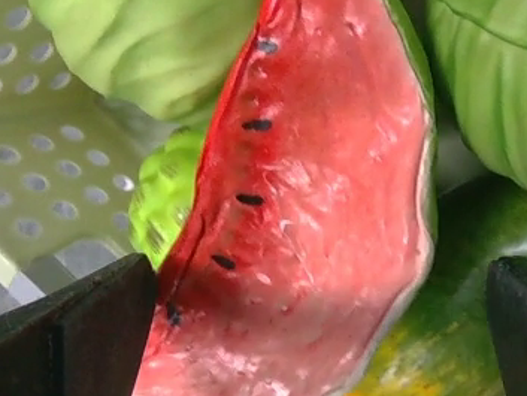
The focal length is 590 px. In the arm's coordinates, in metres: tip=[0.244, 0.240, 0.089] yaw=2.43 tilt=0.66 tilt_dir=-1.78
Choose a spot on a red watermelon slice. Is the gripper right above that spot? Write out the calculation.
Red watermelon slice: pixel (299, 254)
Where the gripper would land: (330, 263)
Offset right in the image ~ -0.002 m
Offset up in the image ~ 0.007 m
Image right, in the arm's axes = (cos(yaw), sin(yaw)) = (cos(2.43), sin(2.43)) = (-0.757, 0.653)
Image up, in the arm's axes = (-sin(yaw), cos(yaw)) = (-0.653, -0.757)
Move = offset right * image right + offset up * image up = -0.002 * (-0.757, 0.653) + 0.007 * (-0.653, -0.757) = (-0.003, -0.007) m
Target = tip + move = (0.244, 0.240) + (-0.003, -0.007) = (0.241, 0.233) m
Length of the move = sqrt((-0.003)**2 + (-0.007)**2) = 0.008 m
Lined up (within 0.02 m)? 0.008 < 0.02, so yes
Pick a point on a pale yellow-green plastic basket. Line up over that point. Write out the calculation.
Pale yellow-green plastic basket: pixel (11, 153)
Where the gripper would land: (330, 263)
Offset right in the image ~ -0.132 m
Offset up in the image ~ 0.012 m
Image right, in the arm's axes = (cos(yaw), sin(yaw)) = (cos(2.43), sin(2.43)) = (-0.757, 0.653)
Image up, in the arm's axes = (-sin(yaw), cos(yaw)) = (-0.653, -0.757)
Move = offset right * image right + offset up * image up = -0.132 * (-0.757, 0.653) + 0.012 * (-0.653, -0.757) = (0.092, -0.095) m
Target = tip + move = (0.244, 0.240) + (0.092, -0.095) = (0.336, 0.145) m
Length of the move = sqrt(0.092**2 + (-0.095)**2) = 0.132 m
Lined up to begin with (within 0.02 m)? 0.132 >= 0.02, so no
